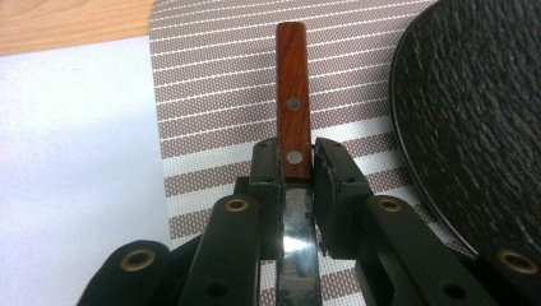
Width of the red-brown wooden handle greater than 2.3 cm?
no
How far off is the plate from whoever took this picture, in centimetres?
16.0 cm
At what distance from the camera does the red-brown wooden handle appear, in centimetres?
11.9 cm
